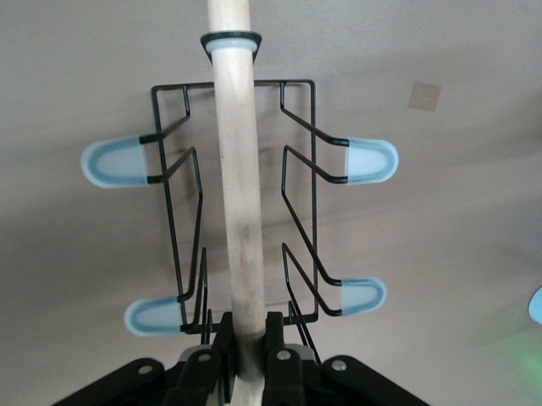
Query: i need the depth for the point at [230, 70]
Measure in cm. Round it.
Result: 11 centimeters
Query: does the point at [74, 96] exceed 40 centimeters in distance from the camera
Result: nope
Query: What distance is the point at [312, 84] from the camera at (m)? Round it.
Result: 0.29 meters
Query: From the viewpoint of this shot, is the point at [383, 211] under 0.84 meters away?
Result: yep
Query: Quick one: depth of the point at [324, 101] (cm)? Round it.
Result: 30 centimeters
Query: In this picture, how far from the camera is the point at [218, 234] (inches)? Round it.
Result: 13 inches
